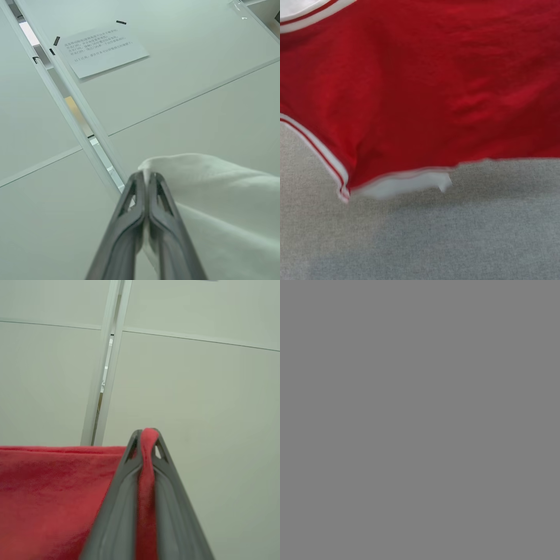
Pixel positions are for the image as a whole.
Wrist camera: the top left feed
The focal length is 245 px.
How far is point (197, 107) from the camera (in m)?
0.74
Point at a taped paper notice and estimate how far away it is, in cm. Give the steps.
Location: (100, 49)
Edges: (63, 61), (135, 37)
Span in the image = √((135 - 63)² + (61 - 37)²) = 76 px
Real span ≈ 24.5 cm
Distance = focal length · real span / span in the image = 245 · 24.5 / 76 = 79.0 cm
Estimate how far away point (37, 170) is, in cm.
59.1
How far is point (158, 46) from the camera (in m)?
0.79
